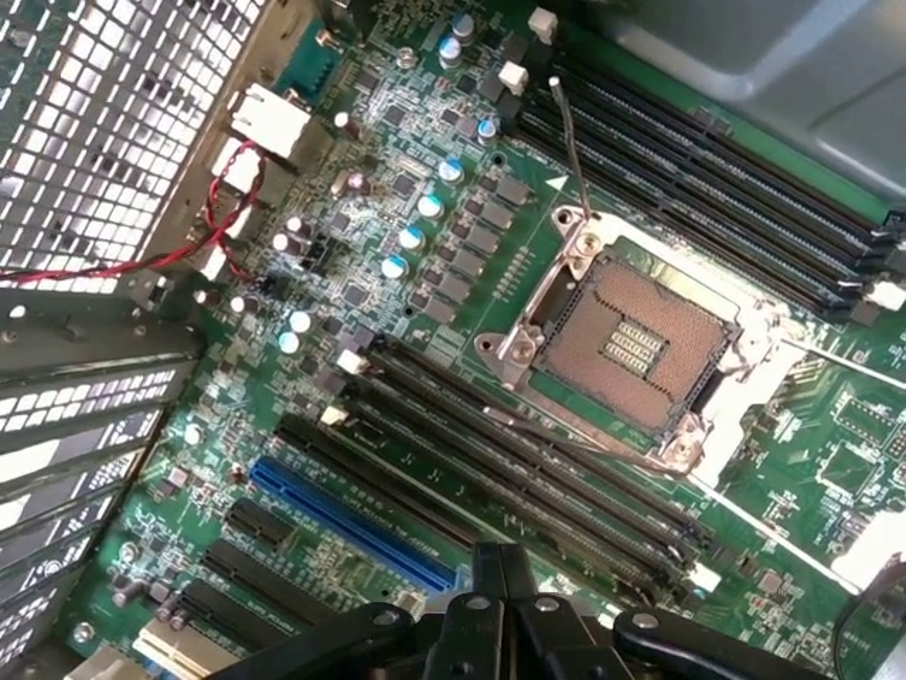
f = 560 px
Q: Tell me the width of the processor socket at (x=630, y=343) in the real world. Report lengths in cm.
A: roughly 5.9cm
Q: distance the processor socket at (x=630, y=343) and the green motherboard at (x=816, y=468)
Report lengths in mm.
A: roughly 84mm
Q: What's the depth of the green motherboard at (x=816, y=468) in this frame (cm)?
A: roughly 20.8cm
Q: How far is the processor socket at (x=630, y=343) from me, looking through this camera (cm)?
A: roughly 21.1cm
